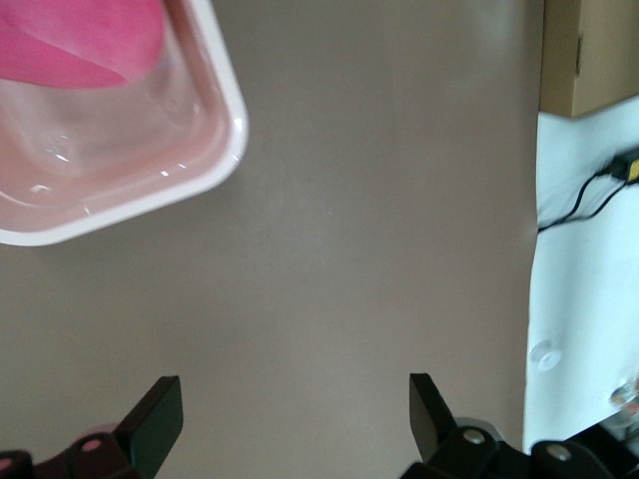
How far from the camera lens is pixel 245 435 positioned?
66.3 cm

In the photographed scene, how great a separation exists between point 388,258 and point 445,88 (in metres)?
0.255

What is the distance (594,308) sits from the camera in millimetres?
823

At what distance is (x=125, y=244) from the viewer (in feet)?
1.532

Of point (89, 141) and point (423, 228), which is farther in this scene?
point (423, 228)

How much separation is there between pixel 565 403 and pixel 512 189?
66.3cm

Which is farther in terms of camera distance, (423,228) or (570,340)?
(570,340)

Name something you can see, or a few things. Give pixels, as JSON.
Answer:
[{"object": "toy", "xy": [80, 41]}]

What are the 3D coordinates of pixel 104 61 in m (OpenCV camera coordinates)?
(-0.191, -0.158, 0.337)

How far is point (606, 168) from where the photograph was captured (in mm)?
663

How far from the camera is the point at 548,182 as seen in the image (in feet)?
2.080

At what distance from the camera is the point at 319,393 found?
2.219 feet

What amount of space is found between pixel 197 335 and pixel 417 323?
0.370m

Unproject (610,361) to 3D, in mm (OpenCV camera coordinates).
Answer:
(705, 295, 934)

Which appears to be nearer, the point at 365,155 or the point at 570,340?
the point at 365,155

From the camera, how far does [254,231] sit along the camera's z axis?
0.512 metres

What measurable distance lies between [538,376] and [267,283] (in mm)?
692

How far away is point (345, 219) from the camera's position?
0.548m
